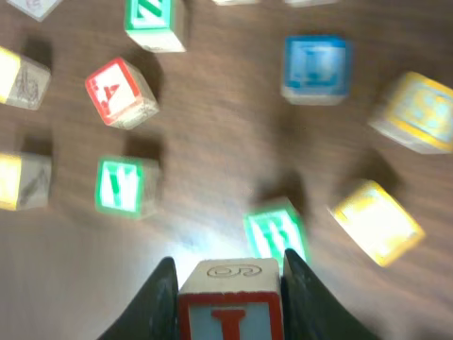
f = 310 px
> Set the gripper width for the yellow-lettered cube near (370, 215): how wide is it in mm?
About 30 mm.
